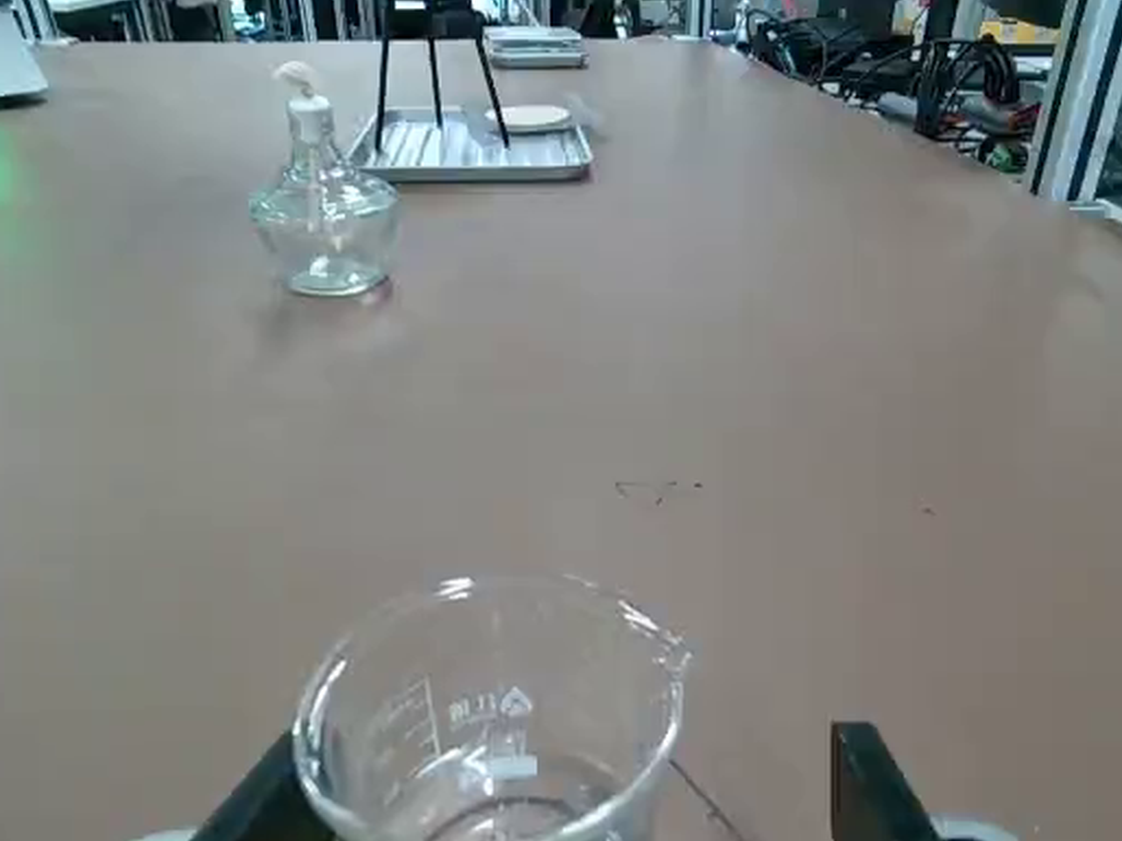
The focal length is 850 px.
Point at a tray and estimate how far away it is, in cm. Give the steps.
Position in the image: (461, 154)
Endpoints: (352, 145), (588, 145)
Apparent span = 588 - 352 = 236 px
Actual span ≈ 20.6 cm
Depth = focal length × actual span / apparent span = 850 × 20.6 / 236 = 74.2 cm
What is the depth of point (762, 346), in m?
0.41
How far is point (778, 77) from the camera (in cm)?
123.6
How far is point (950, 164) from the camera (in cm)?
76.8
